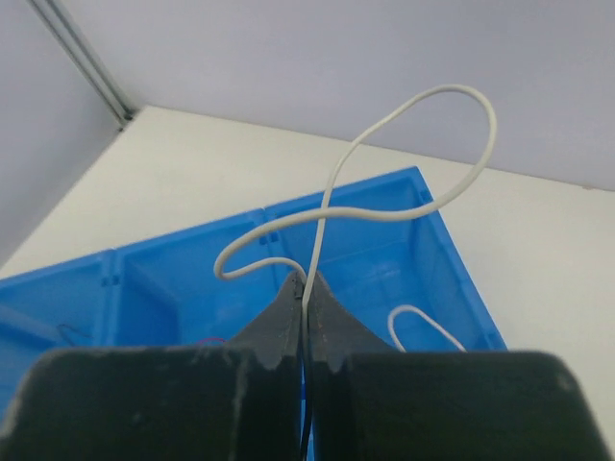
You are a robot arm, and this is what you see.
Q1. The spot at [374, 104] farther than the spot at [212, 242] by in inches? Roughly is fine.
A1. 4 inches

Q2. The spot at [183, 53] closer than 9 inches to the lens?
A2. no

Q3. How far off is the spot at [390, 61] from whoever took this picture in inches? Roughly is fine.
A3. 16 inches

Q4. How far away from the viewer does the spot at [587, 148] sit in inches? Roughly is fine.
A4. 16 inches

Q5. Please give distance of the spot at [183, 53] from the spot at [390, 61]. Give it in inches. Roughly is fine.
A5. 12 inches

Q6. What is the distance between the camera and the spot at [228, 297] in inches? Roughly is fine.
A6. 17 inches

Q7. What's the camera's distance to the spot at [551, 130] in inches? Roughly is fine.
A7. 16 inches

